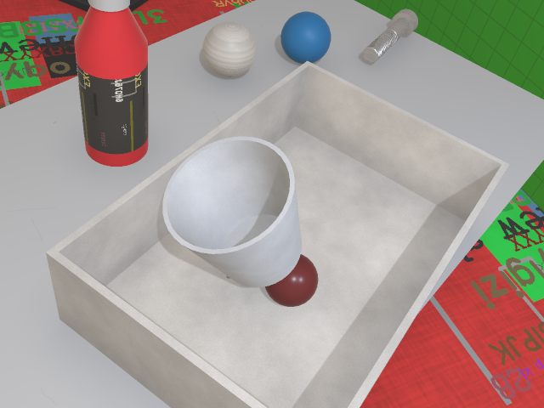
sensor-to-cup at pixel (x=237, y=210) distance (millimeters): 425
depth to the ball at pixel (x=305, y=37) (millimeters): 628
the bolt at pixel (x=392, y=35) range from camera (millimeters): 700
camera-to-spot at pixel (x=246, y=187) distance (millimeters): 411
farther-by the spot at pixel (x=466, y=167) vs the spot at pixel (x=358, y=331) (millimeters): 67
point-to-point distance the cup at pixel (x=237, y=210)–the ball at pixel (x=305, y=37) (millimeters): 281
